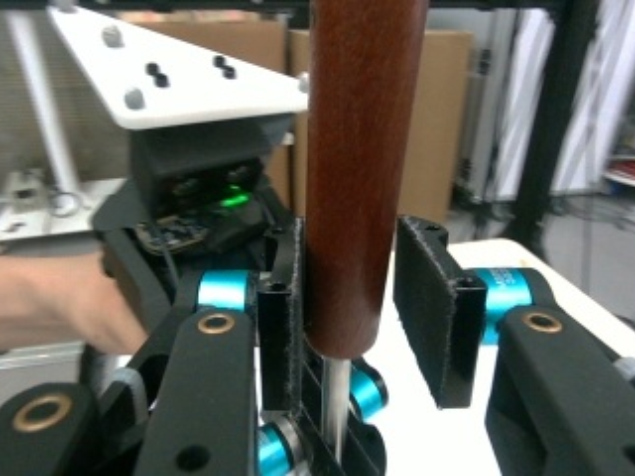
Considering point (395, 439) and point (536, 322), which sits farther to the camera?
point (395, 439)

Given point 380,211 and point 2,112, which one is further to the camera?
point 2,112

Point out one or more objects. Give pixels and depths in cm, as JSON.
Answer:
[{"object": "handle", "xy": [364, 169], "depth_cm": 7.9}]

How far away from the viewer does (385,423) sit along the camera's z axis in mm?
384

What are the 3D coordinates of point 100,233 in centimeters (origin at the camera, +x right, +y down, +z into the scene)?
(-7.9, -0.2, 15.4)

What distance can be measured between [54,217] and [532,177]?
7.050ft

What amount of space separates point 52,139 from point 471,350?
247.3cm

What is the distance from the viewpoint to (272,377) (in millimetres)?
76

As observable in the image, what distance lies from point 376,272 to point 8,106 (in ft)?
9.431

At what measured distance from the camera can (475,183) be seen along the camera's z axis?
2.155 meters

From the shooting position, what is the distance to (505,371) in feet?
0.220

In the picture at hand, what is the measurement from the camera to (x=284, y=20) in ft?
5.694

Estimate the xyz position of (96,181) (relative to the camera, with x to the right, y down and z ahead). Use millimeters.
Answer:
(-1328, -340, 2550)

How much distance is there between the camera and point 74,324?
0.205 m

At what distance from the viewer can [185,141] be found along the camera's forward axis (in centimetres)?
13.1

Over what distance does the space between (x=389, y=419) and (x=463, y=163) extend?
6.580 ft

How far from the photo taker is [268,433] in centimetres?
12.1

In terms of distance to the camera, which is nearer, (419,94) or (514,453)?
(514,453)
